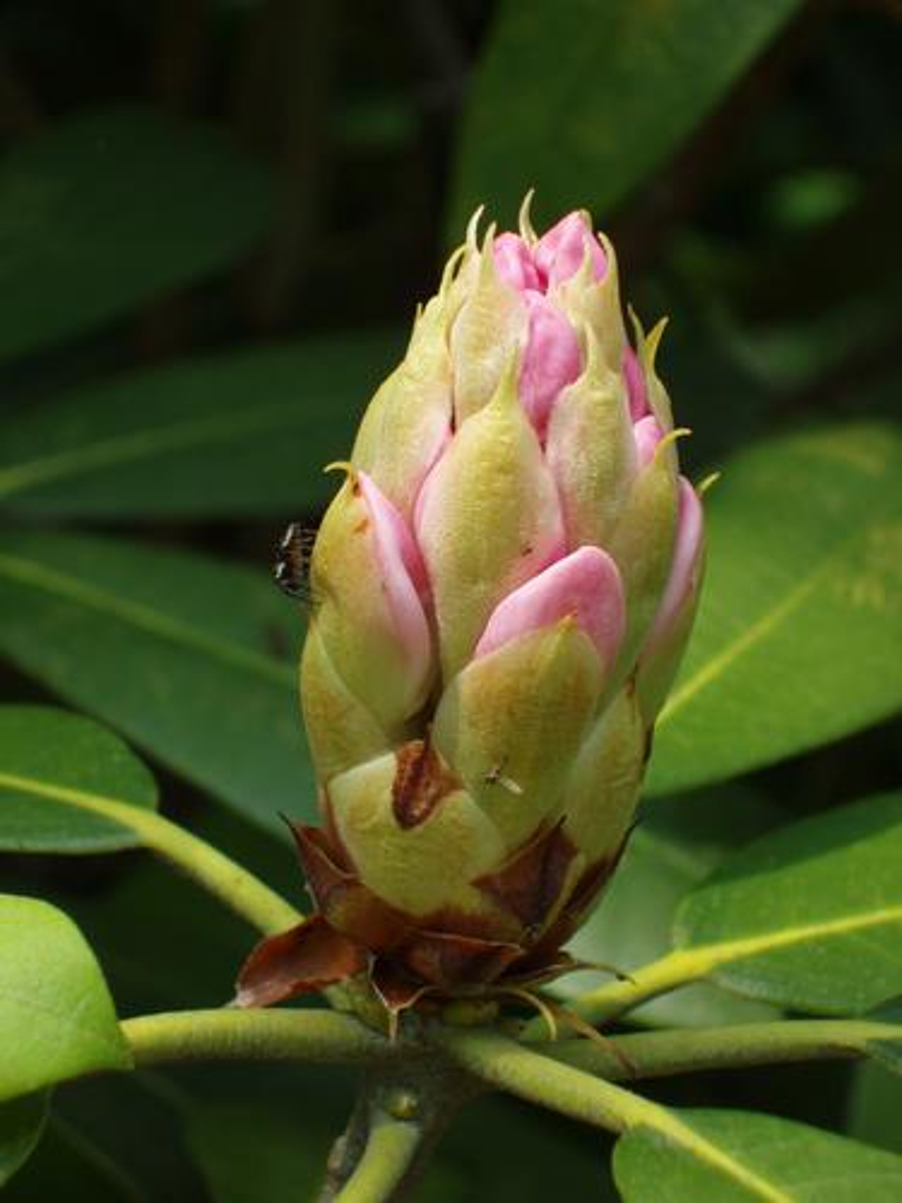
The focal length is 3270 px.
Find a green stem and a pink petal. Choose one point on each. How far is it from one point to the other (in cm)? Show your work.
Green stem: at (253, 1038), depth ≈ 26.4 cm
Pink petal: at (398, 569), depth ≈ 25.8 cm
Offset in the image plane ≈ 4.0 cm
Depth offset = 26.4 - 25.8 = 0.6 cm
Straight-line distance = √(offset in the image plane² + depth offset²) = √(4.0² + 0.6²) = 4.0 cm
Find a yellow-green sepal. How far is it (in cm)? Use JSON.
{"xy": [487, 520], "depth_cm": 25.4}
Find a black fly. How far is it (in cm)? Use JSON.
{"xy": [294, 561], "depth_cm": 28.0}
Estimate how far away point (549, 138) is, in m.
0.38
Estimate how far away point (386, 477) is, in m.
0.26
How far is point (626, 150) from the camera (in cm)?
37.4
